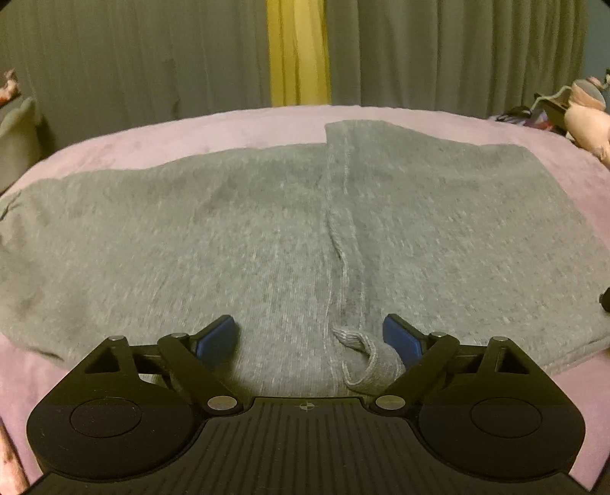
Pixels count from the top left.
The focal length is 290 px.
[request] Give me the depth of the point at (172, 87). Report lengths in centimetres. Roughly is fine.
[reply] 103 cm.
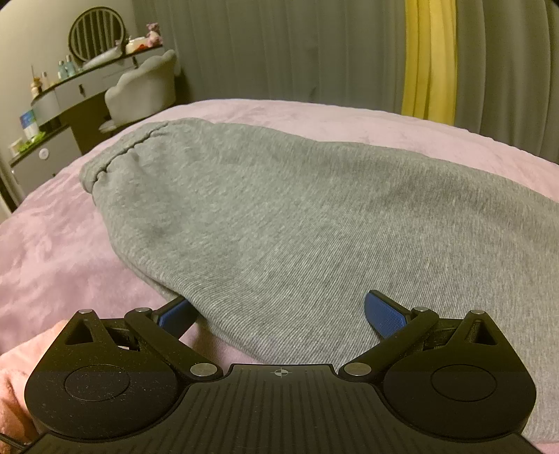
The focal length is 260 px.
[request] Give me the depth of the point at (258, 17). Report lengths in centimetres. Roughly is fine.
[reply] 102 cm.
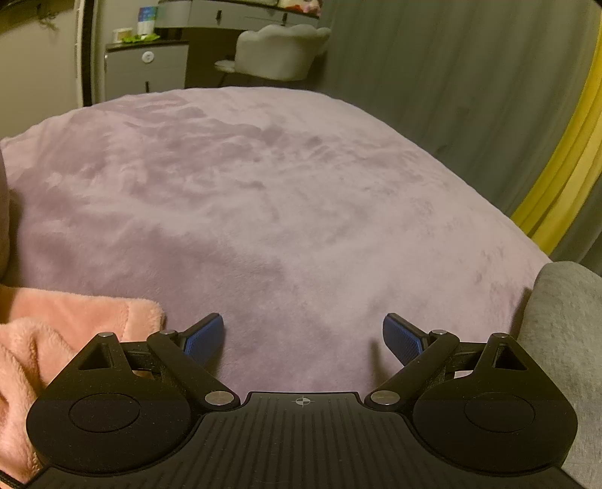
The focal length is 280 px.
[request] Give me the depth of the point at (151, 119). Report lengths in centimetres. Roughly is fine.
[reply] 34 cm.
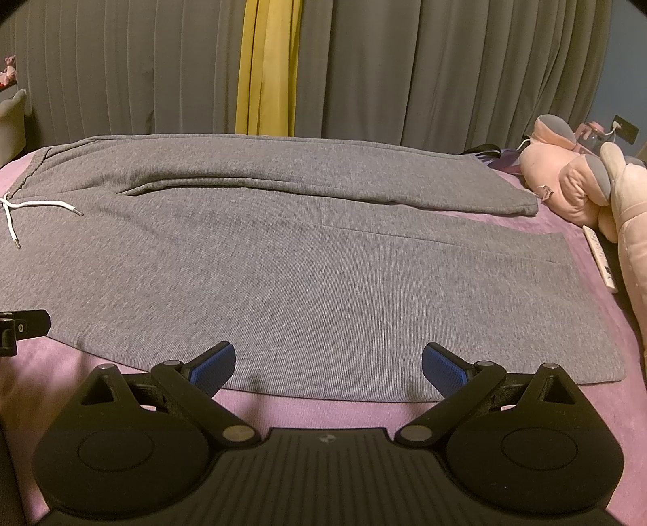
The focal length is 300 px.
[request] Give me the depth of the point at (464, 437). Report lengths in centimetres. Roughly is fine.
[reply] 5 cm.
